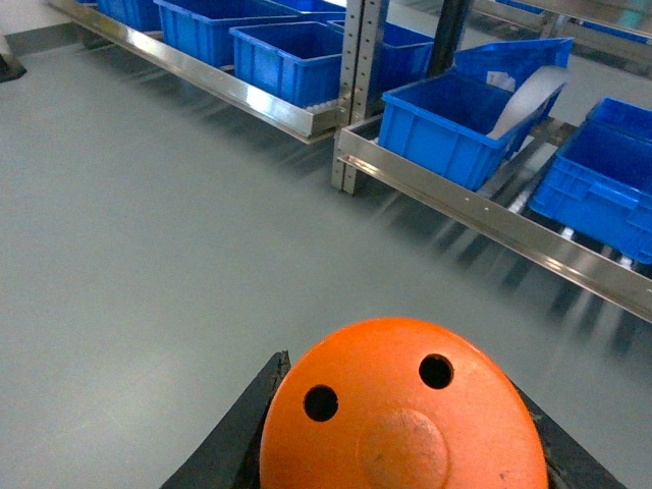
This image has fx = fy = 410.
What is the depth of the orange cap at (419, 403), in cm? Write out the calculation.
Actual size ≈ 4.3 cm
Edges: (271, 403), (523, 403)
Size in the image = 523 − 271 = 252 px
Distance = focal length × actual size ÷ size in the image = 410 × 4.3 ÷ 252 = 7.0 cm
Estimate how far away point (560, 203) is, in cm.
108.4
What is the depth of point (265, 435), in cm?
6.9
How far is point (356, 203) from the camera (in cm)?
163.8
